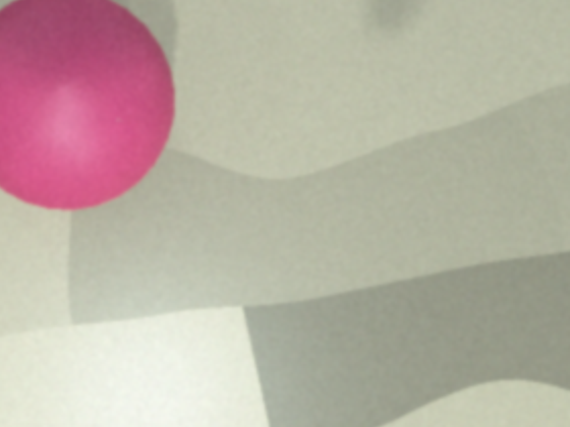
The distance from the camera to the ball @ 64,98 comes out to 24.7 cm.
The distance from the camera to pixel 161,15 is 32.4 cm.
Pixel 566,151 lies at roughly 35.4 cm from the camera.
